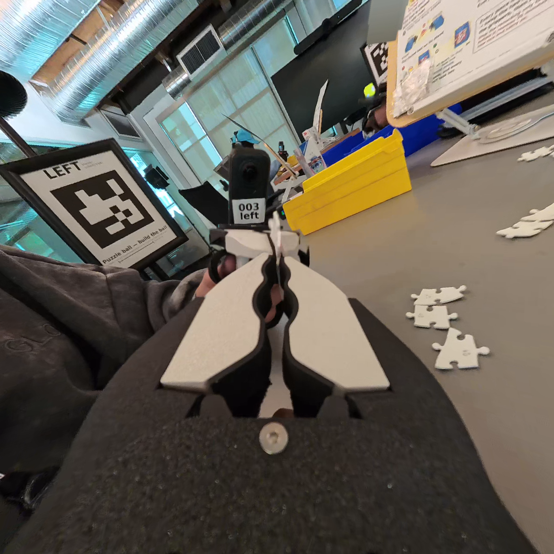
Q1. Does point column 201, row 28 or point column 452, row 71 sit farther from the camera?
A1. Point column 201, row 28.

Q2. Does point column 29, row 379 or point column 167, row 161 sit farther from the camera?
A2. Point column 167, row 161.

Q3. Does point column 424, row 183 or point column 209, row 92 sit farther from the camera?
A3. Point column 209, row 92.

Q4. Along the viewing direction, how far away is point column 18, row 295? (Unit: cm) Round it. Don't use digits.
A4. Twenty-seven centimetres.

